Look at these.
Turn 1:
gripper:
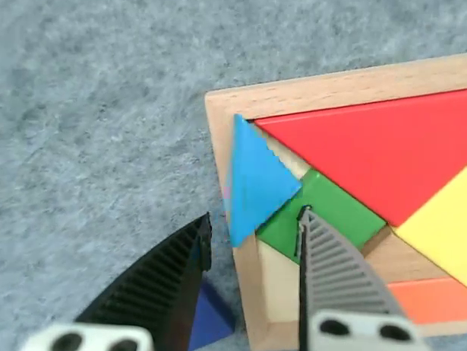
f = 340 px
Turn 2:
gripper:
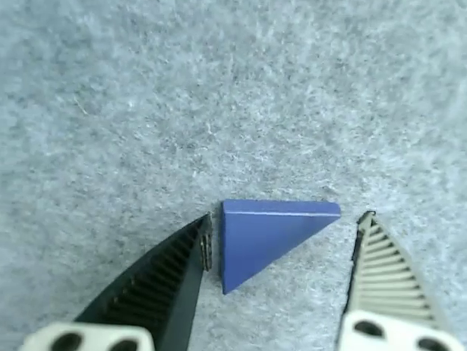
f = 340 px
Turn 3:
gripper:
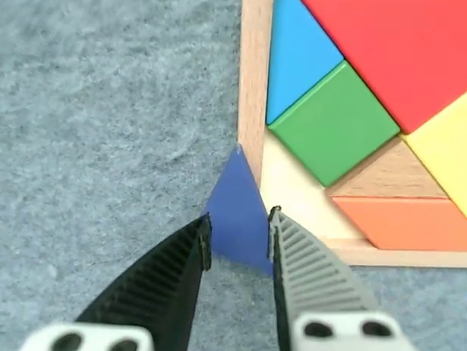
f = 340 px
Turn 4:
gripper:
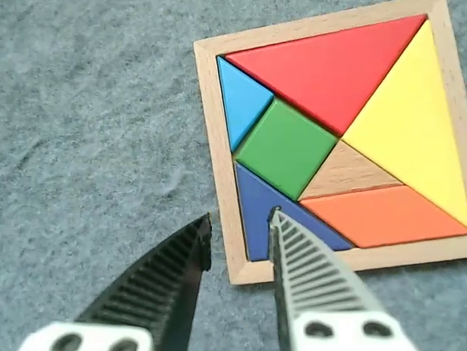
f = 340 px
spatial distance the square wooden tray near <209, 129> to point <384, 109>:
82 mm
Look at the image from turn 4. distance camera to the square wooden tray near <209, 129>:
169 mm
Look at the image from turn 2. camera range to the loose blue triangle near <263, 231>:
135 mm
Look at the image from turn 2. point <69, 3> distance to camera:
101 mm
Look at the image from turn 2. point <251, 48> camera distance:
109 mm
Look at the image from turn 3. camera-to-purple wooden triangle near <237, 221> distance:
133 mm
